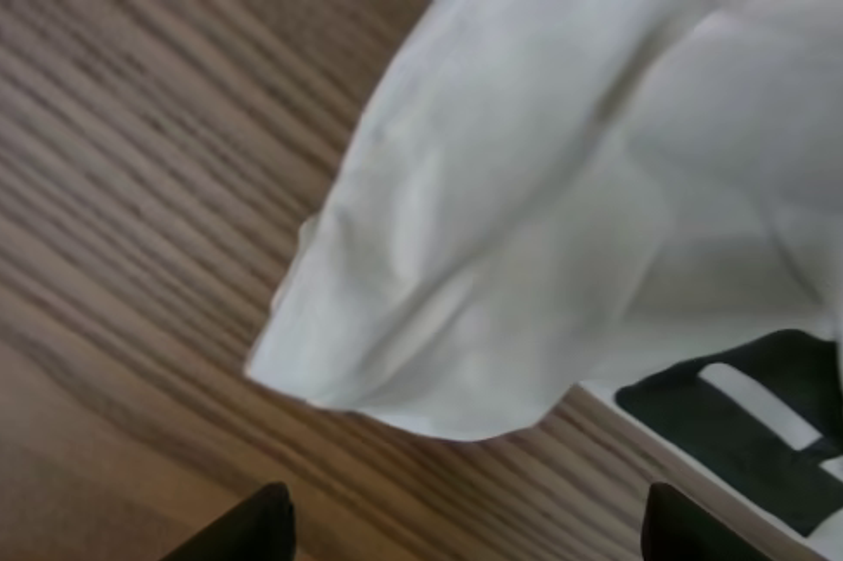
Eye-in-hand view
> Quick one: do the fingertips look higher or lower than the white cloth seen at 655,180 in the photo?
The fingertips are lower in the photo.
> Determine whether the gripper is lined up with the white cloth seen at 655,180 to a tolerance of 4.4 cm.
No
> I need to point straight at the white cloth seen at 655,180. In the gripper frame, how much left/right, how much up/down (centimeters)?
Go 4 cm right and 4 cm up.
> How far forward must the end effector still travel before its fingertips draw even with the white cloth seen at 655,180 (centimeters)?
Looks like 5 cm.
